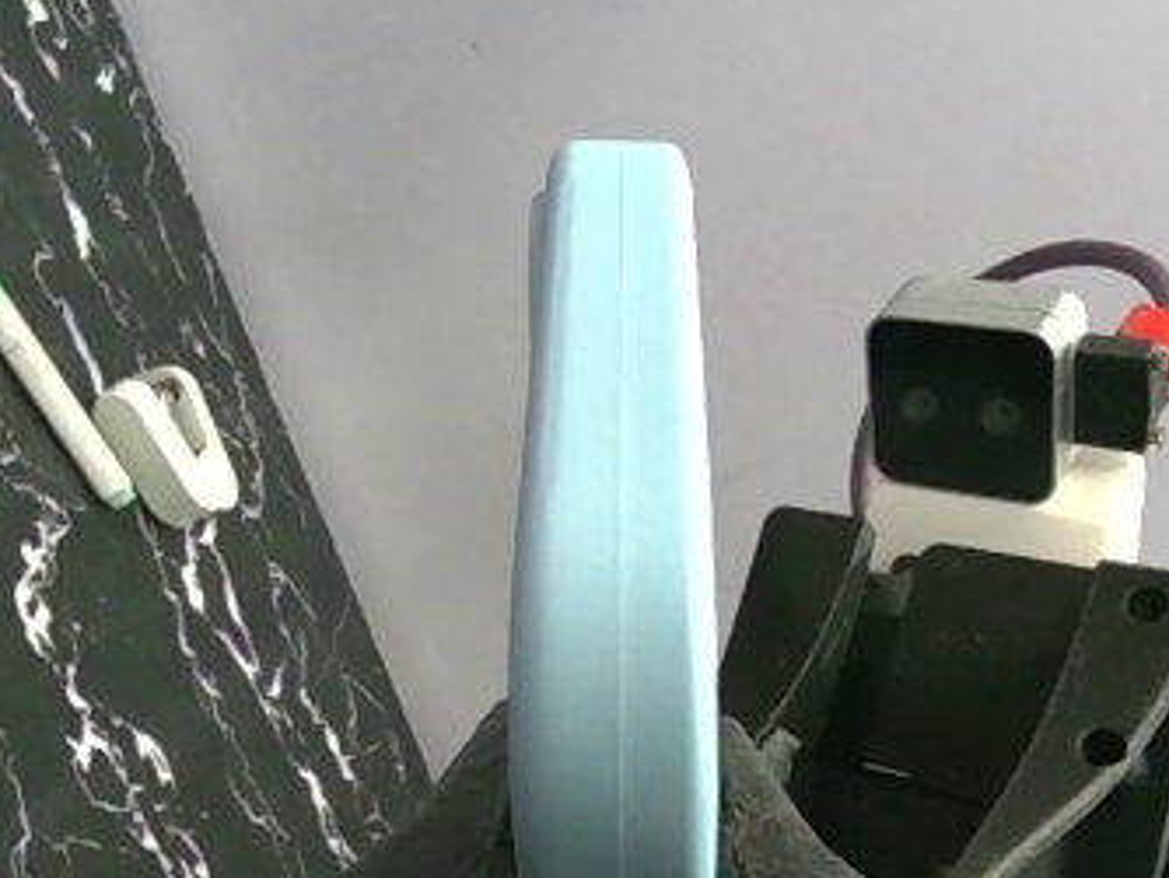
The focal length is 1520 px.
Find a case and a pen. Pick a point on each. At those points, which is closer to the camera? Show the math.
Case: pixel (614, 505), depth ≈ 10.3 cm
Pen: pixel (15, 348), depth ≈ 56.7 cm
Compare the depths: 10.3 < 56.7
Closer to the camera: case
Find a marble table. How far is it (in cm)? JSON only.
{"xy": [64, 722], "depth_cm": 53.7}
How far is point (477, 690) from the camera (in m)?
0.822
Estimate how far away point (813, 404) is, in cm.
75.8
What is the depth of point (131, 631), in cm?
59.1
